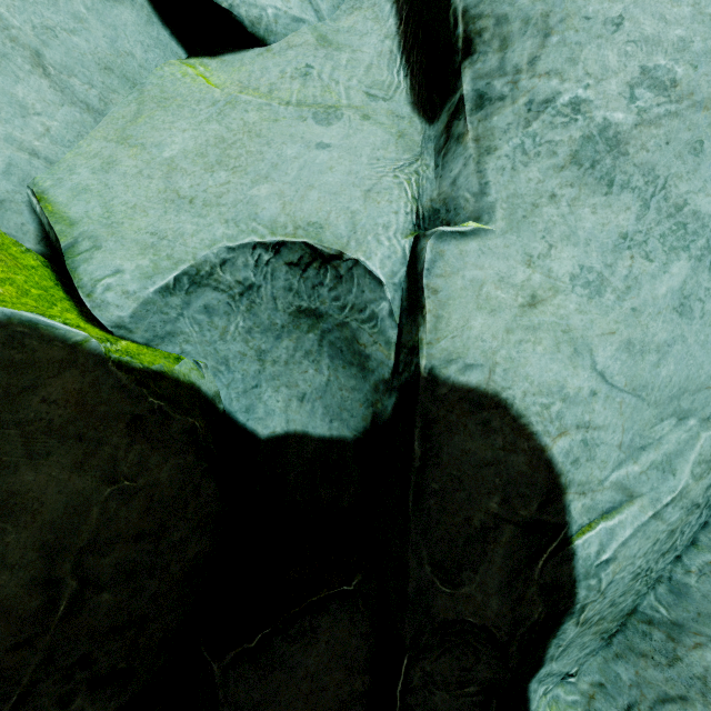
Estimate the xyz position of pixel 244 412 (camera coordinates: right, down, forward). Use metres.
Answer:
(-0.60, 0.31, 1.92)

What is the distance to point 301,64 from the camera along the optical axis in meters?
1.98

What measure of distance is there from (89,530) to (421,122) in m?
2.30

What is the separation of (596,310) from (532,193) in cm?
53

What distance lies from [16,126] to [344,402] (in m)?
2.00

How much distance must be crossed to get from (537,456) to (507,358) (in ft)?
1.24

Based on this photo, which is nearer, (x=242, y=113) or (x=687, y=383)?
(x=687, y=383)

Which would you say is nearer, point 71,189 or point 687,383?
point 687,383

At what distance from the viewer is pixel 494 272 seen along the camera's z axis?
1396 millimetres

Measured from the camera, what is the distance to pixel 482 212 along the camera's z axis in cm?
145

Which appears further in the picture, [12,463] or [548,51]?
[548,51]

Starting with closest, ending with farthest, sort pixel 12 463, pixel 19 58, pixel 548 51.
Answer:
pixel 12 463 → pixel 548 51 → pixel 19 58

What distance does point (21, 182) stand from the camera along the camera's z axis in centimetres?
167

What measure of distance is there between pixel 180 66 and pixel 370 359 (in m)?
1.99

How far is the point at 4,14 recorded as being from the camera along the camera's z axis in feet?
5.18

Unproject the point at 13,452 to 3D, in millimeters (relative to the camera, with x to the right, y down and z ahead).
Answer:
(-1220, 347, 1270)

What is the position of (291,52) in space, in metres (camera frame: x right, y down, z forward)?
(-0.36, -1.71, 2.01)

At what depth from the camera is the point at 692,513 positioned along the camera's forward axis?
154 cm

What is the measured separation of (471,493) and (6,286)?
202 cm

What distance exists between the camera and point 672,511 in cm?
147

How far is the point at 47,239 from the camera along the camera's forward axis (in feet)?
5.75

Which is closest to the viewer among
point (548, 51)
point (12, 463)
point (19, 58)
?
point (12, 463)

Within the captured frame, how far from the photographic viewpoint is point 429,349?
140 centimetres
